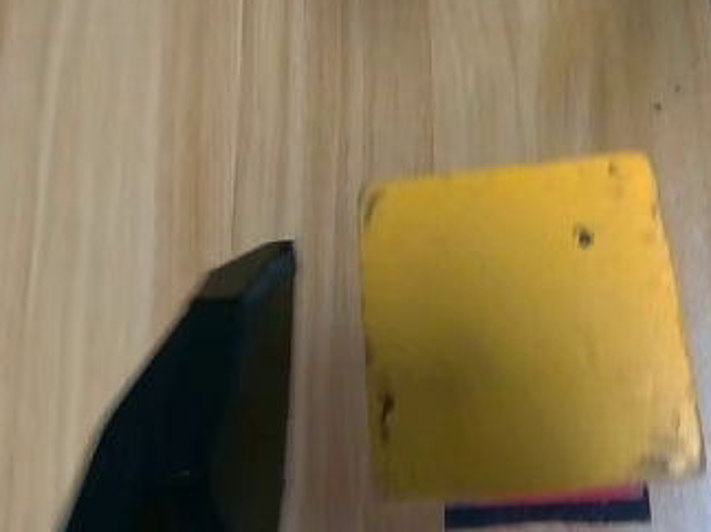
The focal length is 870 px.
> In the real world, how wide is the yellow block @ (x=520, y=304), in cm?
About 4.6 cm
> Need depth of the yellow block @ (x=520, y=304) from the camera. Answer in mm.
About 130 mm
